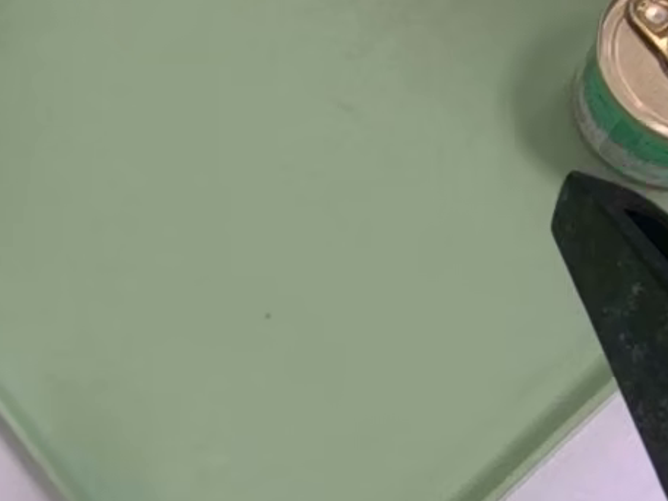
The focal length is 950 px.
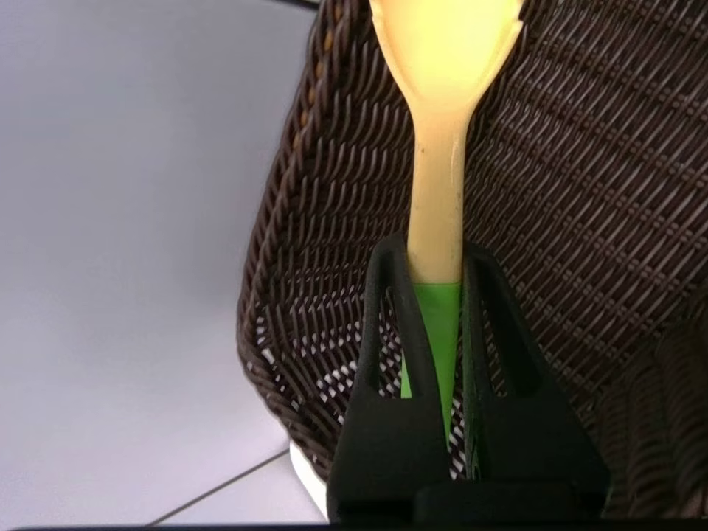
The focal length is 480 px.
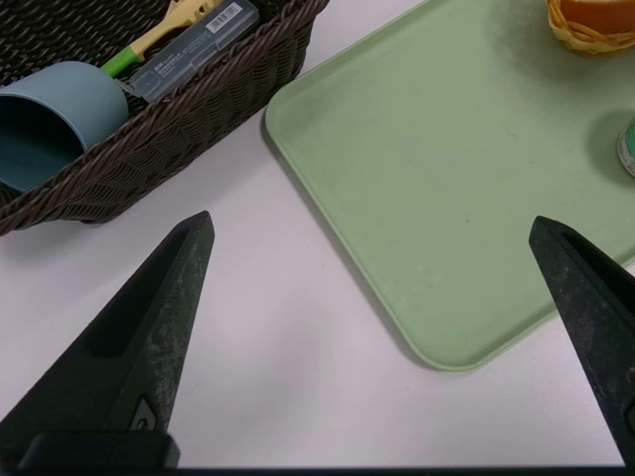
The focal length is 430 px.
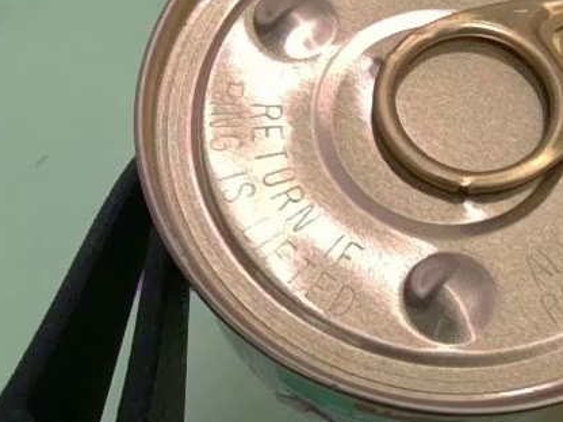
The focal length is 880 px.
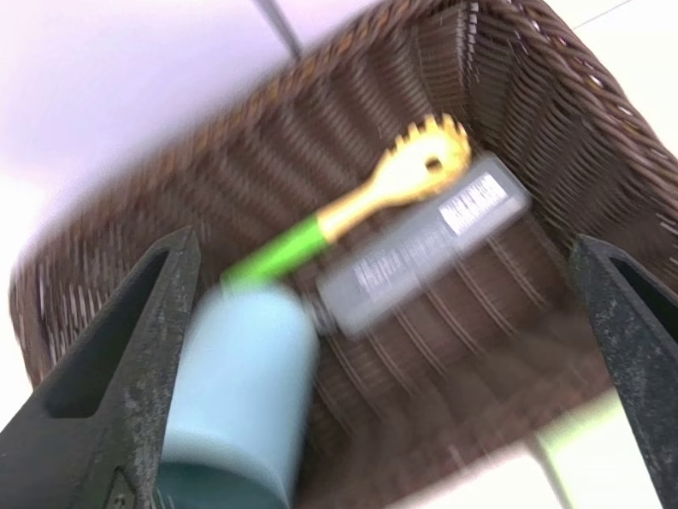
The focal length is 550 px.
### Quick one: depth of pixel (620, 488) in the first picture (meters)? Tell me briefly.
About 0.305m.

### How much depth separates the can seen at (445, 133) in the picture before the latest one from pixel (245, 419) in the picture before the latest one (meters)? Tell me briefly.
0.135m farther.

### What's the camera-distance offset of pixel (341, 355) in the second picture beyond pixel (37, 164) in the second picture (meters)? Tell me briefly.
Around 0.107m deeper.

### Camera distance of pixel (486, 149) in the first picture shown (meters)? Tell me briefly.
Estimated at 0.337m.

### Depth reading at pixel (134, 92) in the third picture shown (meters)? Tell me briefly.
That's 0.369m.

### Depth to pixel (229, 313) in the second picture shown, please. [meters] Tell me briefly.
0.264m or so.

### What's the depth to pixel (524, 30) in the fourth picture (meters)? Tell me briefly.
Around 0.096m.

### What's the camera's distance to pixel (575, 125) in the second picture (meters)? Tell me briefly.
I'd say 0.205m.

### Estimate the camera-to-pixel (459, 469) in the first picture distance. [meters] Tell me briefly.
Approximately 0.303m.

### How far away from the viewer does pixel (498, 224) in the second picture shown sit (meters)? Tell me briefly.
It's 0.243m away.

